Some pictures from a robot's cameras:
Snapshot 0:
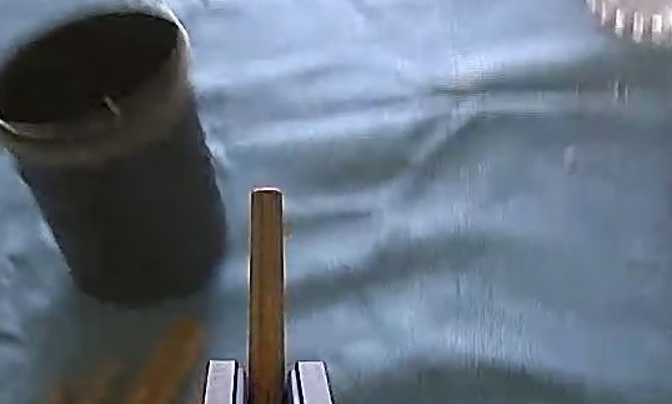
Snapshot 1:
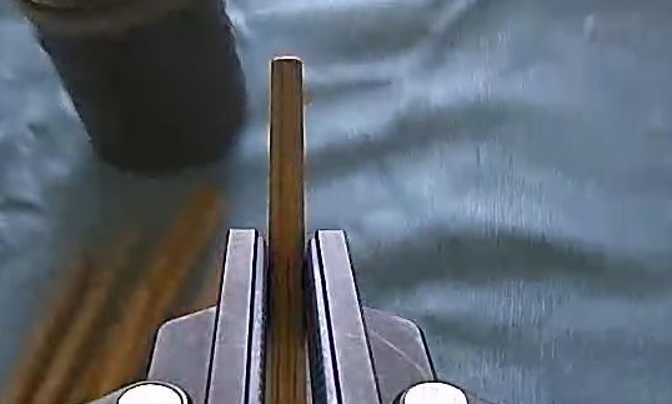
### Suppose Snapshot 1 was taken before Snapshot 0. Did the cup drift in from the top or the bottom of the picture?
the top

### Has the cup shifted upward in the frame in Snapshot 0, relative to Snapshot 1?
no

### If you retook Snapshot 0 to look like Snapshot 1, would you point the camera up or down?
down

